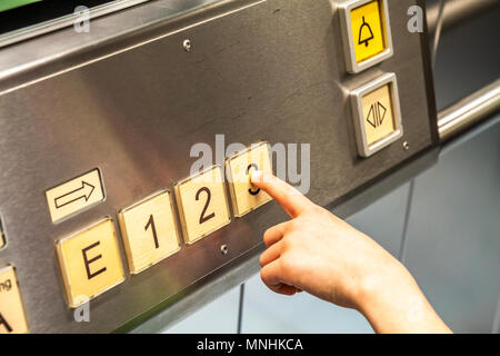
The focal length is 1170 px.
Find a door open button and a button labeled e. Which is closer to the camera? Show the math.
Door open button: at (377, 115), depth: about 91.8 cm
Button labeled e: at (90, 263), depth: about 75.6 cm
Compare the depths: 75.6 < 91.8
Closer to the camera: button labeled e
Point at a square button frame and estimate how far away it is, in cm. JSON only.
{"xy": [66, 268], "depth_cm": 74.3}
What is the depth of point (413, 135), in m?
0.96
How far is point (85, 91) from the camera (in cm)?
73.6
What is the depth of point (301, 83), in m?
0.86
